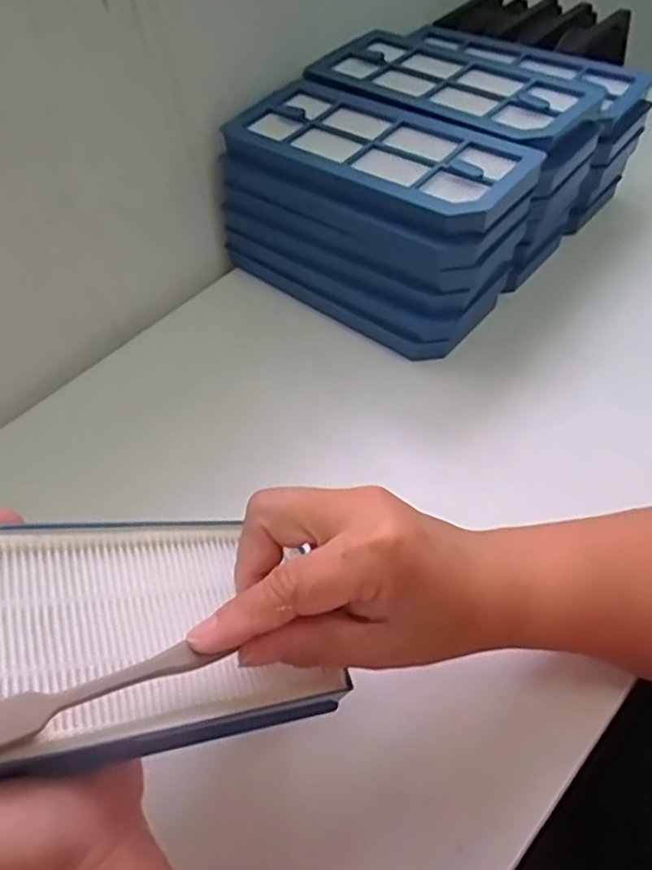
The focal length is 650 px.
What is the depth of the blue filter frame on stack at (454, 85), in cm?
48.0
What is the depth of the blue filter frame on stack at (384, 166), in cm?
43.9
